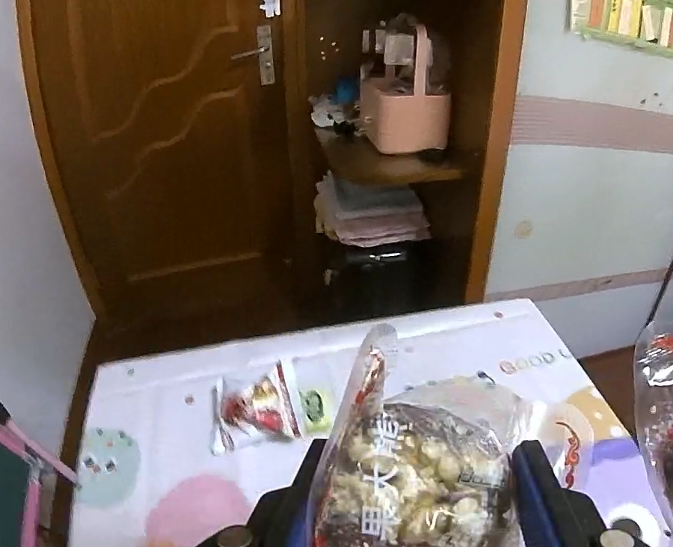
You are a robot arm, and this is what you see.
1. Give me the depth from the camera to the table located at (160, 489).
about 44.5 centimeters
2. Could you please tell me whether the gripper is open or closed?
The gripper is open, with its fingers spread wide apart.
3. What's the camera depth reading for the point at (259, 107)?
about 140.9 centimeters
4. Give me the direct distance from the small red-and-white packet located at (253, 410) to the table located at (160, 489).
about 14.4 centimeters
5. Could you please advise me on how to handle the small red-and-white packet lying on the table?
Pinch it gently by an edge and lift it slowly, so that the wrapper doesn't tear and the contents aren't crushed.
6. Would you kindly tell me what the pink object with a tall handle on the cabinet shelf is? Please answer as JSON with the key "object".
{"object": "basket"}
